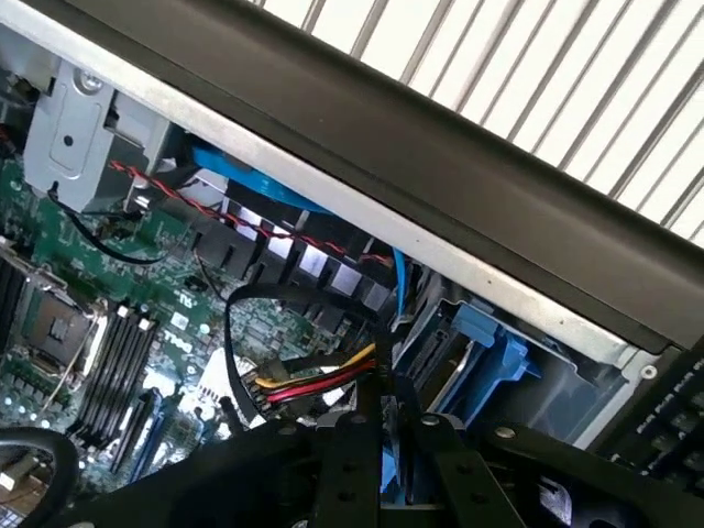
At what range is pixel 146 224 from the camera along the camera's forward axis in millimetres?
339

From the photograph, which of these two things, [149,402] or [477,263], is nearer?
[477,263]

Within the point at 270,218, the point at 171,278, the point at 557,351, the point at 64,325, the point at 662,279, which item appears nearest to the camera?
the point at 662,279

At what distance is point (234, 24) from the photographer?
0.481 ft

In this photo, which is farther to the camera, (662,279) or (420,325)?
(420,325)

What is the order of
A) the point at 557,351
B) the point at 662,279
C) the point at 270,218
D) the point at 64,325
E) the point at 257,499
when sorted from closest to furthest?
the point at 257,499 → the point at 662,279 → the point at 557,351 → the point at 270,218 → the point at 64,325

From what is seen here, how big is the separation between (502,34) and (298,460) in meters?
0.29

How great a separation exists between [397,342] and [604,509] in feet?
0.42

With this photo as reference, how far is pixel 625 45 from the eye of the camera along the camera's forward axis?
0.886 ft

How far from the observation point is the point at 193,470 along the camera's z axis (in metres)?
0.09

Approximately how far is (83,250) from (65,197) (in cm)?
12.0

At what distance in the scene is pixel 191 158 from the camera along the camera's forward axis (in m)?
0.19

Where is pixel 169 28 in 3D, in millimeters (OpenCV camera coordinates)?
(-63, -84, 149)

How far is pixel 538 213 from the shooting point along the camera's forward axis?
0.14 meters

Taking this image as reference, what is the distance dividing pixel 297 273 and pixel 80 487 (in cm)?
36.0

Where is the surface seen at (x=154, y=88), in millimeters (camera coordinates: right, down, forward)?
(-71, -65, 155)

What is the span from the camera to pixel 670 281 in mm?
139

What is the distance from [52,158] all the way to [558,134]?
1.039 feet

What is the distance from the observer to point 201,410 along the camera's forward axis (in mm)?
368

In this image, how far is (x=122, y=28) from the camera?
0.497 ft

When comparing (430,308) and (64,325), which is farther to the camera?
(64,325)

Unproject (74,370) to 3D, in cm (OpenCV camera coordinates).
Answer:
(-24.7, 9.0, 38.2)

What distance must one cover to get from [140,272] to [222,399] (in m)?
0.13
